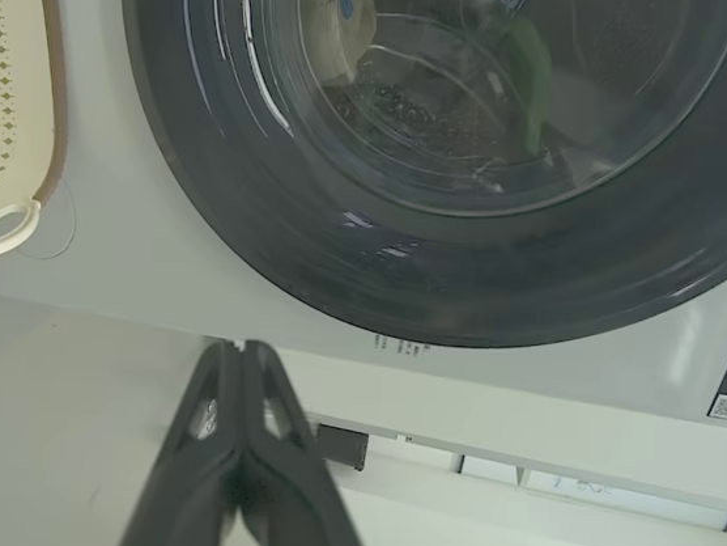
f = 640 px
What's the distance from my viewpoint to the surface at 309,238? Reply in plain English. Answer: The surface at 309,238 sits about 0.473 m away.
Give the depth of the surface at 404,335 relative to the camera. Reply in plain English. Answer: I'd estimate 0.487 m.
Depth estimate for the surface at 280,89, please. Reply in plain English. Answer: That's 0.477 m.
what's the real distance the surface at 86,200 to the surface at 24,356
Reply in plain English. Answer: Close to 0.315 m.
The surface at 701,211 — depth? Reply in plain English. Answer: Approximately 0.434 m.
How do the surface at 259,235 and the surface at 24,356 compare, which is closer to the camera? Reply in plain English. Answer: That would be the surface at 259,235.
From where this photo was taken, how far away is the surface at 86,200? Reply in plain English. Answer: Close to 0.509 m.
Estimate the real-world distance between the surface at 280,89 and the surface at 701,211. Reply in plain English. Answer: Somewhere around 0.288 m.
